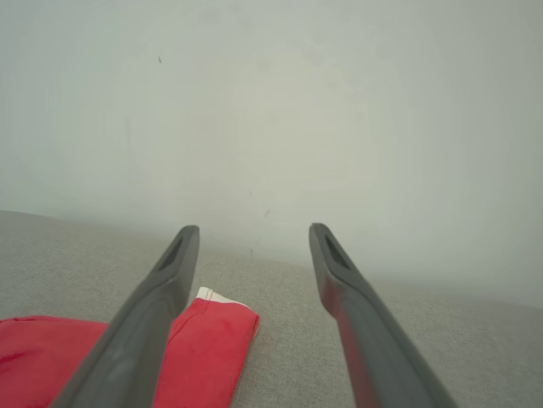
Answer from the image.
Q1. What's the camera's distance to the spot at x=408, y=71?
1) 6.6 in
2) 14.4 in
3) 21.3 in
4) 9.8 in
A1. 2) 14.4 in

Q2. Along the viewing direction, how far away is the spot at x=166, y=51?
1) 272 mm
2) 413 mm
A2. 2) 413 mm

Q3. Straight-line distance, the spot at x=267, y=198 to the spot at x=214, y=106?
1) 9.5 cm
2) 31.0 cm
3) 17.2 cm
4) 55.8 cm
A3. 3) 17.2 cm

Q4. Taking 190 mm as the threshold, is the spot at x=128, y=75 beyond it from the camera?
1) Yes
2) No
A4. 1) Yes

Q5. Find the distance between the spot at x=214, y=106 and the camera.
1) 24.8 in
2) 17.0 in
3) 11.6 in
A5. 2) 17.0 in

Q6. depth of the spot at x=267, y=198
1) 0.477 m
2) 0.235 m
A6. 1) 0.477 m

